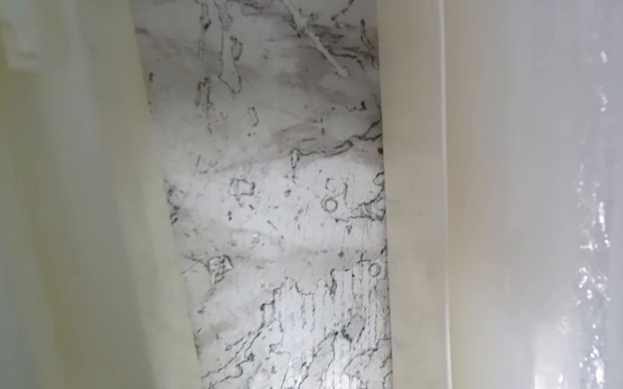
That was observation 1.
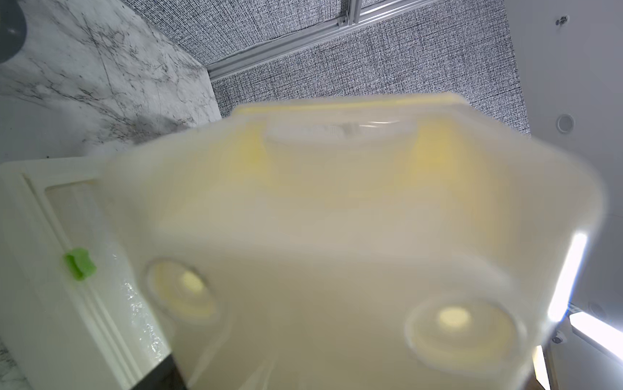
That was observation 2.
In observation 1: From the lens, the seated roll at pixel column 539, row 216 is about 11 cm away.
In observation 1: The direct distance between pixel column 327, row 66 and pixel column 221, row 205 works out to 6 cm.
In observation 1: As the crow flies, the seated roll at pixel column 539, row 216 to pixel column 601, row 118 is 3 cm.
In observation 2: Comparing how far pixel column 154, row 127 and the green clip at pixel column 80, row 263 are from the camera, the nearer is the green clip at pixel column 80, row 263.
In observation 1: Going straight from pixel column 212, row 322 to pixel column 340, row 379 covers 5 cm.
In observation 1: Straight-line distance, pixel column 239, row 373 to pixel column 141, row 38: 11 cm.
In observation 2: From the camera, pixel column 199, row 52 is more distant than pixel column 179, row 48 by 9 cm.
